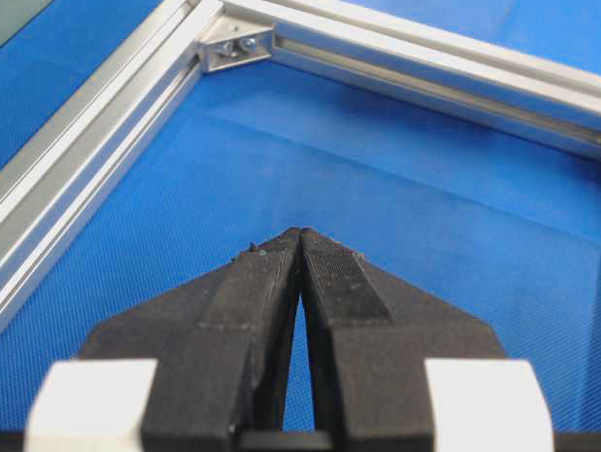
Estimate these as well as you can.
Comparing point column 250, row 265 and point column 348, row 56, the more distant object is point column 348, row 56.
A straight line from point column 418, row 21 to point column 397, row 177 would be 131 millimeters long.
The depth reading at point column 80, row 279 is 247 millimeters.
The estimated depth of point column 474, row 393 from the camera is 67 millimeters.
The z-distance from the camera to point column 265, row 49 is 332 millimeters.
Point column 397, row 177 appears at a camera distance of 292 millimeters.
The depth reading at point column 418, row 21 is 372 millimeters.
